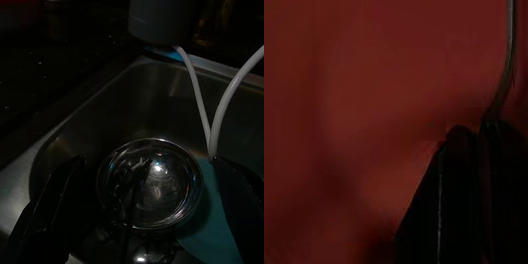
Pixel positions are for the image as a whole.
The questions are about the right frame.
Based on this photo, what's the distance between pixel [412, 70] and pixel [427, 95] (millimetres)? 13 mm
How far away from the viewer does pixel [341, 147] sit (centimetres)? 17.2 cm
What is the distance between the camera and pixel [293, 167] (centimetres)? 16.2 cm
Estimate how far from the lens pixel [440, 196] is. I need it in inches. 3.2 in
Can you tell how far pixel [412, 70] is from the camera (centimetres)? 17.7 cm
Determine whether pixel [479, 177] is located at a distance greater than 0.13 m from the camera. no
